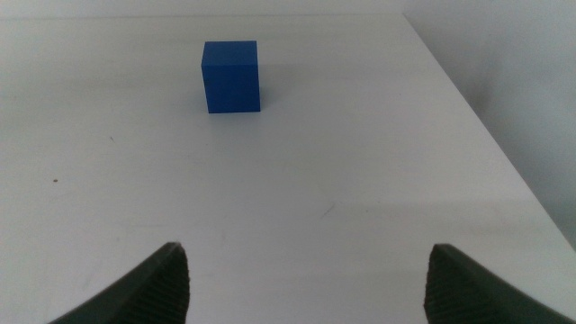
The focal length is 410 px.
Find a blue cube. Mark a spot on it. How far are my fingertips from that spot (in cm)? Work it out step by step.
Where the fingertips would meet: at (307, 273), depth ≈ 11.9 cm
Blue cube: at (230, 57), depth ≈ 37.9 cm
Forward = object depth − fingertip depth = 37.9 − 11.9 = 26.0 cm
Right of the fingertips ≈ -5.5 cm
Down from the fingertips ≈ -13.2 cm
Straight-line distance = √(forward² + right² + down²) = √(26.0² + (-5.5)² + (-13.2)²) = 29.7 cm
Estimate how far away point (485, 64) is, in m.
0.608
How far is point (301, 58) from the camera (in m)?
0.488
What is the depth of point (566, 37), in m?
0.451
